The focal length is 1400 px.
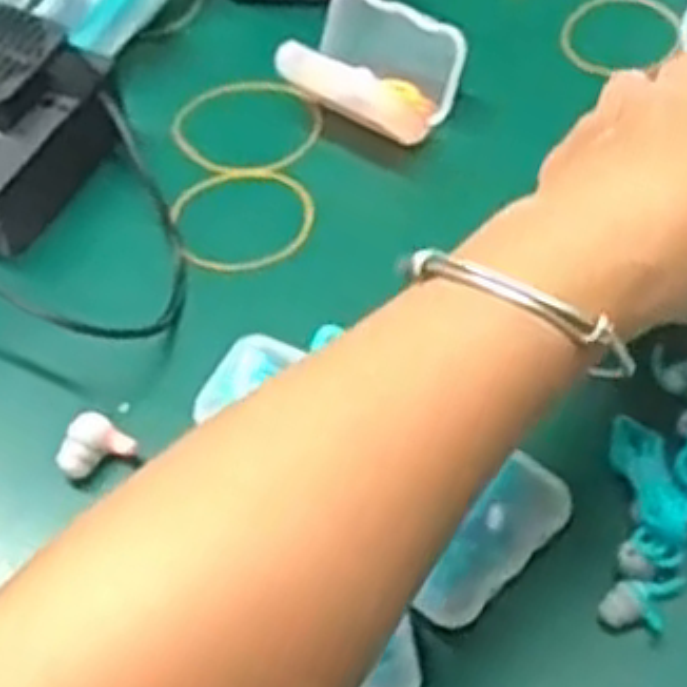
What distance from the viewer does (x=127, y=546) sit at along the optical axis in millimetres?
266

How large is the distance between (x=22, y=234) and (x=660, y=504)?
233 millimetres

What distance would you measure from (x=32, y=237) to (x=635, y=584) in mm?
234

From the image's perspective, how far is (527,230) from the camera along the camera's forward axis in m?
0.35

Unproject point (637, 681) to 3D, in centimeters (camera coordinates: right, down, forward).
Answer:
(10.6, 12.2, 49.7)

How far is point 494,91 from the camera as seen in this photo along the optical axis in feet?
1.76

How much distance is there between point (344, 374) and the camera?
0.31m

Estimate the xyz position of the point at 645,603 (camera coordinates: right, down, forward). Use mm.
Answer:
(83, 71, 377)

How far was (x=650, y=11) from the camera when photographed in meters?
0.53

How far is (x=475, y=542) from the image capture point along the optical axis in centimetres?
38.9

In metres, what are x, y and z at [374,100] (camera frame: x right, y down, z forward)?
(0.011, -0.083, 0.479)

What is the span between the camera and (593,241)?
13.61 inches

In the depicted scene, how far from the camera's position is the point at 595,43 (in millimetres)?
525

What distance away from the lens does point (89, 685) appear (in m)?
0.24

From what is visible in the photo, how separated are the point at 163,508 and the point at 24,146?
225mm

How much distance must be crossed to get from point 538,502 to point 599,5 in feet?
0.74

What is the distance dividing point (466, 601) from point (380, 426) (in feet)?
0.35
